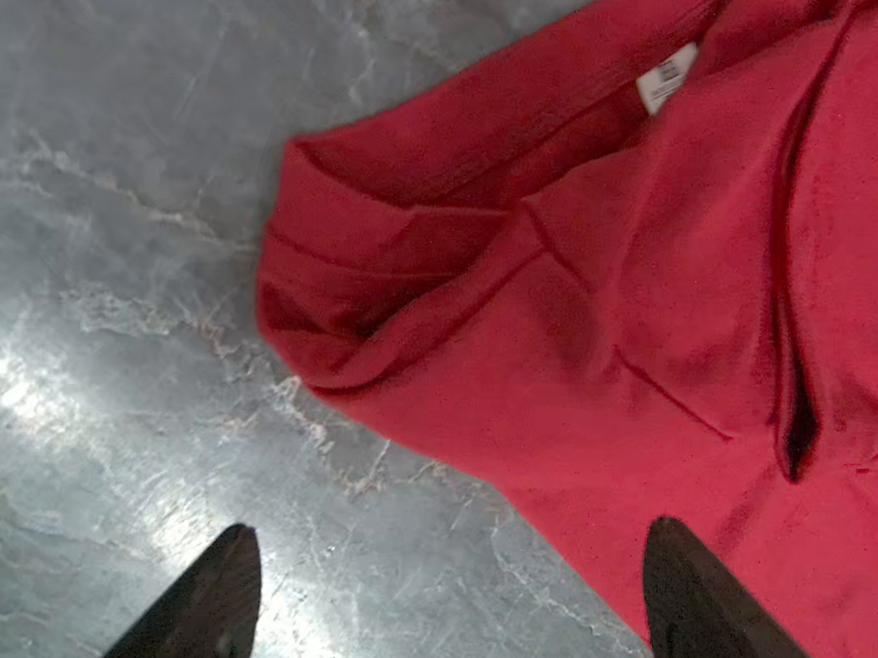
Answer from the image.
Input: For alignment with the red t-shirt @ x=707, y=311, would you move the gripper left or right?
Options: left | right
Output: right
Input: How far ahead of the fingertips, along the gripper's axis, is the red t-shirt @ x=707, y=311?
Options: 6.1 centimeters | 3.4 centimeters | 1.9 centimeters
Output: 6.1 centimeters
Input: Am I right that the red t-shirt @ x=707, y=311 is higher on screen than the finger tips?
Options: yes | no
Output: yes
